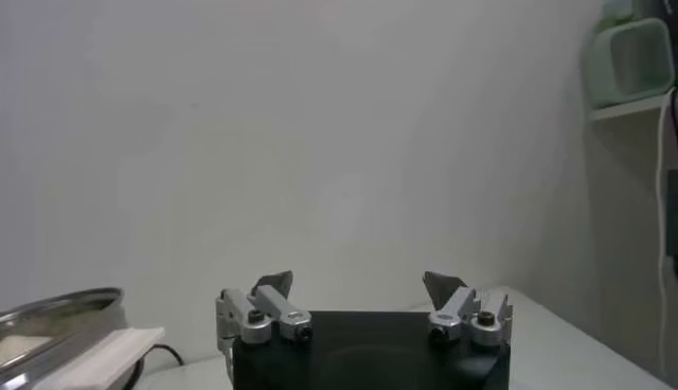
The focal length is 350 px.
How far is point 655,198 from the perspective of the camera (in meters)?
0.671

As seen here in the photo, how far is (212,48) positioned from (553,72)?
63.5cm

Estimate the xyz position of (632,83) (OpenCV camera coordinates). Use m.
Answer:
(0.511, -0.199, 0.606)

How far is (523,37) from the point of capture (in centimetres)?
64.3

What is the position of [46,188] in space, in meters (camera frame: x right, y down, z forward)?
(-0.545, -0.015, 0.631)

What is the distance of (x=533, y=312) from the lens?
553 mm

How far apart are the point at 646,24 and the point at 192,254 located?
0.905 meters

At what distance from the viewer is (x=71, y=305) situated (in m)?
0.396

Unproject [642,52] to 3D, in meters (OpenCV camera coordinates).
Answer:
(0.525, -0.252, 0.603)

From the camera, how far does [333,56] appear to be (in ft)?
2.075

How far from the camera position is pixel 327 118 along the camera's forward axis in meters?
0.639

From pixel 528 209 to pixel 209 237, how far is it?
1.999ft

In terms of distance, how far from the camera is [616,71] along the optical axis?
602 millimetres

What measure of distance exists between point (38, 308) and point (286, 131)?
42.5 centimetres

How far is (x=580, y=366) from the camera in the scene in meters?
0.410

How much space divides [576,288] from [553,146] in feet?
0.936

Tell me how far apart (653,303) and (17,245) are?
4.027ft

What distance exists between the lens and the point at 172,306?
650 mm
